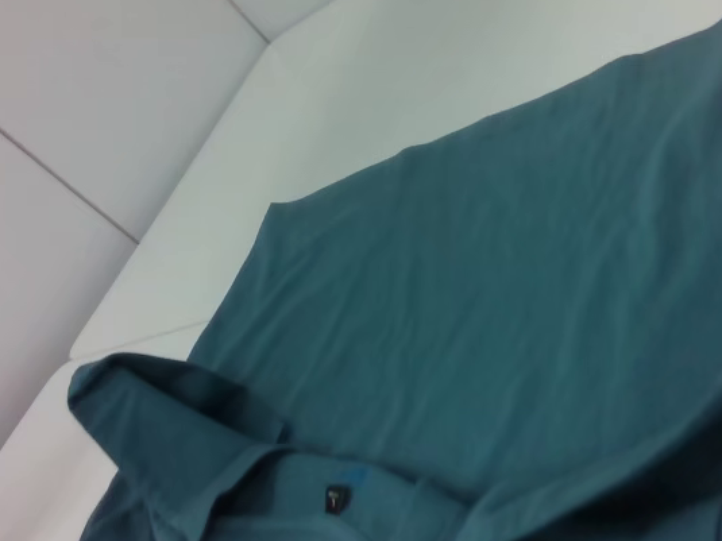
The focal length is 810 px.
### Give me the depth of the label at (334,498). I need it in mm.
427

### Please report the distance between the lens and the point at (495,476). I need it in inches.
14.4

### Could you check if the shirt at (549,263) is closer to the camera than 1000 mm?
yes

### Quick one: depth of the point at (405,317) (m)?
0.498

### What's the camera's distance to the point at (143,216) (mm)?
1053

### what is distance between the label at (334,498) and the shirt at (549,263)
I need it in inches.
6.6

